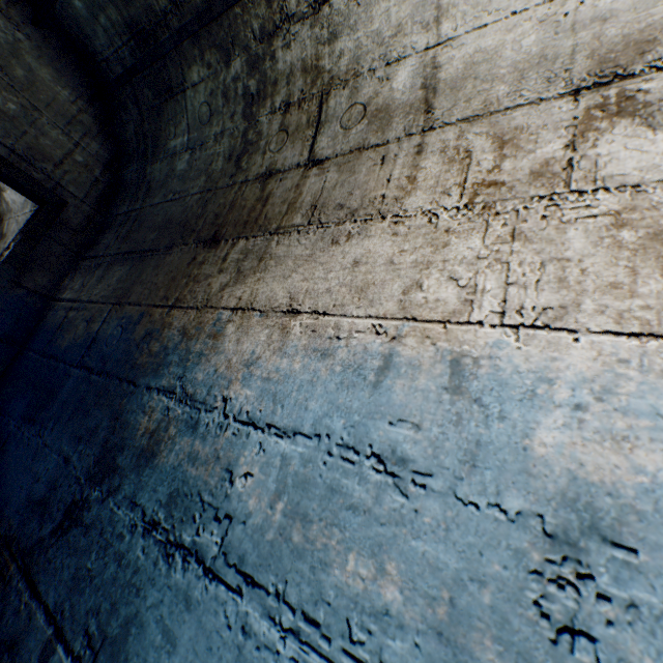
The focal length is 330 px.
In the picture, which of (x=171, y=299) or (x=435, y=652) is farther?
(x=171, y=299)

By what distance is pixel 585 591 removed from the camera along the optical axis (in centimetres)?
46

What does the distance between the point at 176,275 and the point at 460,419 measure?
133 centimetres

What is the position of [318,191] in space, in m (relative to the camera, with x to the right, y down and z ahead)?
(-0.05, -0.52, 1.23)

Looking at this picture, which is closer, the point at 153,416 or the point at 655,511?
the point at 655,511

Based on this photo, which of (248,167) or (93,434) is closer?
(93,434)

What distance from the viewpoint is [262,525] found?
0.74 m

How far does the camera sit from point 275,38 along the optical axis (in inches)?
58.2

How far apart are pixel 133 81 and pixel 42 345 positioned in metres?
1.69

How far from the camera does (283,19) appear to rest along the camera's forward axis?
143 centimetres

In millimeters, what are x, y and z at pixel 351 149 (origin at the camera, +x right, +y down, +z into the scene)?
(74, -669, 1221)

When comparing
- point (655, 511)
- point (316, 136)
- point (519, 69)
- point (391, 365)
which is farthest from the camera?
point (316, 136)

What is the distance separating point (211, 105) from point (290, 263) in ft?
4.21

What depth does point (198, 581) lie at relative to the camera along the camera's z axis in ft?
2.46

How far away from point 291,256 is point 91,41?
220 centimetres

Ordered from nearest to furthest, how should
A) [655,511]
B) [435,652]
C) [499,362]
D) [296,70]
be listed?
[655,511] → [435,652] → [499,362] → [296,70]

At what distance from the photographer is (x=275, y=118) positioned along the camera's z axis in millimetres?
1519

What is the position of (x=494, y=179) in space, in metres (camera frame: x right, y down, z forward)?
(0.43, -0.40, 0.86)

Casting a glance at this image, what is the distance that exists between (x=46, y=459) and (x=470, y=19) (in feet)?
7.13

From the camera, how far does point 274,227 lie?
50.1 inches

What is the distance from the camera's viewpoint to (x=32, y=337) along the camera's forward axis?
2.01 metres

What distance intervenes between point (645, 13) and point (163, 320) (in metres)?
1.71

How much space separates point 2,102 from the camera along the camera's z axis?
190 centimetres
